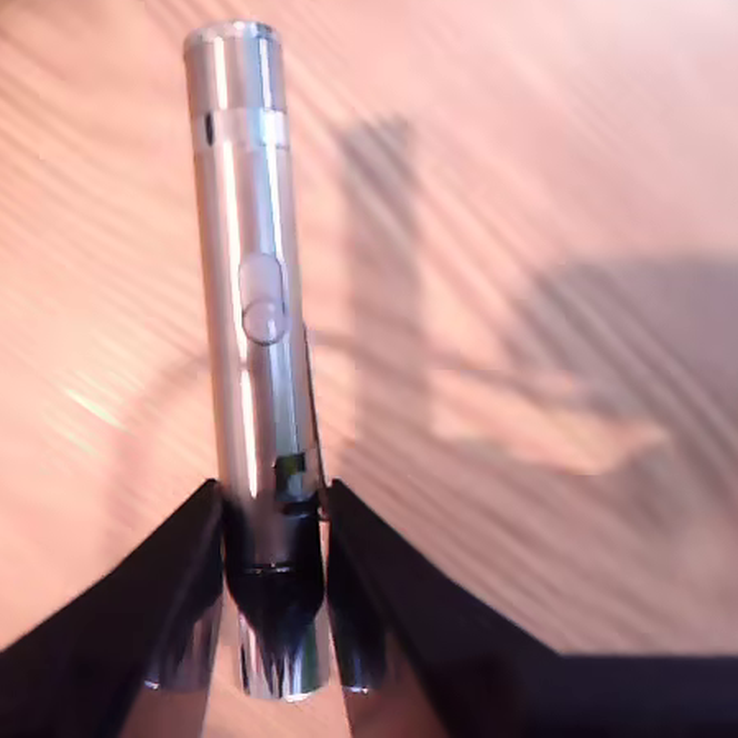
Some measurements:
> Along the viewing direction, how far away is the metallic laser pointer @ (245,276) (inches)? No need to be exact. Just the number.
5
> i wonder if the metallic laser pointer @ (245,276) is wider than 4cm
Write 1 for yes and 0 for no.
0
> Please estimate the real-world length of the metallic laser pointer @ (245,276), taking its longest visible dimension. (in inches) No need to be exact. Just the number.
4
